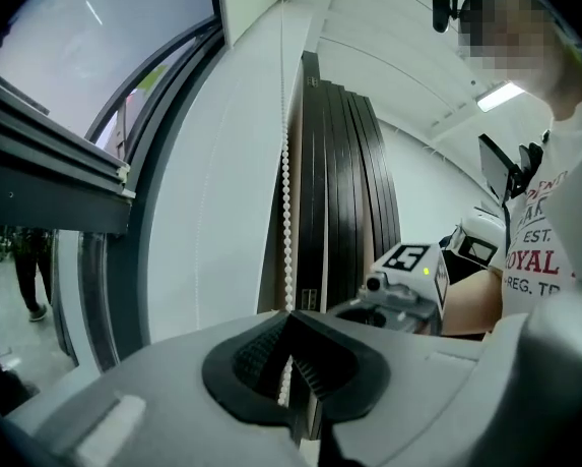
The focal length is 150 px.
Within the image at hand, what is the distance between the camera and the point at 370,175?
0.521 metres

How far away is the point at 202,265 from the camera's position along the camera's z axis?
0.271 meters

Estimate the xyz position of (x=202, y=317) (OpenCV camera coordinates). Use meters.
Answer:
(-0.181, 0.173, 0.263)

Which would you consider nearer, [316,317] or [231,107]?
[316,317]

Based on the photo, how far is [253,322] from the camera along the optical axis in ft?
0.281

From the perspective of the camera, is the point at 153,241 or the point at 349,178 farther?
the point at 349,178

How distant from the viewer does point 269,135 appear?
305mm

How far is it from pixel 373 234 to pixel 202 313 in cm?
55.5

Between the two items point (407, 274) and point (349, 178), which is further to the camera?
point (349, 178)

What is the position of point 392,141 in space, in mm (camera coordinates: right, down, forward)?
(1324, -1194, 1632)

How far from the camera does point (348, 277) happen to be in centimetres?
47.7

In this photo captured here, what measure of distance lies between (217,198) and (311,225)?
8.39 inches

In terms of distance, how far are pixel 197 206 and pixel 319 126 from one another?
377 mm

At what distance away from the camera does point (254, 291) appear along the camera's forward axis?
0.284 meters

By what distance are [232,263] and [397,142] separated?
94.71 inches

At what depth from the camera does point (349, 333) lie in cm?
7.0

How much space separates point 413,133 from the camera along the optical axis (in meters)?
1.560
